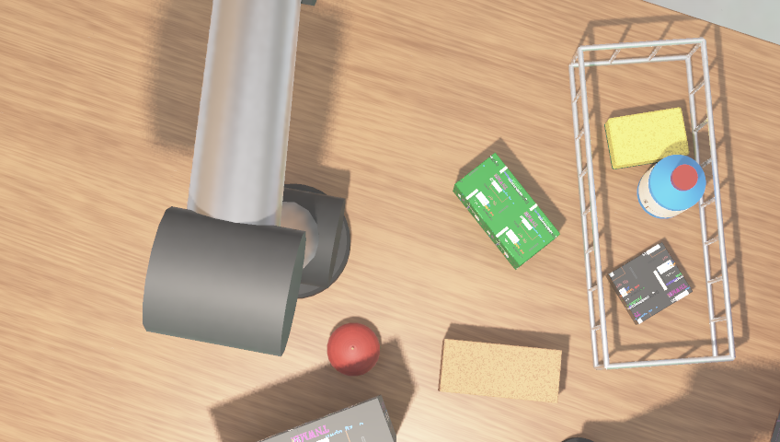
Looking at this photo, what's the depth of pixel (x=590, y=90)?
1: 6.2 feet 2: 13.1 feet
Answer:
1
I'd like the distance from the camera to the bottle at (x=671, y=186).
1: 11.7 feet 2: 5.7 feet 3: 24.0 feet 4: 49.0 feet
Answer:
2
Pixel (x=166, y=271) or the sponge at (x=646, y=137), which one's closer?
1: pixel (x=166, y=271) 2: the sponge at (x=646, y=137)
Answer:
1
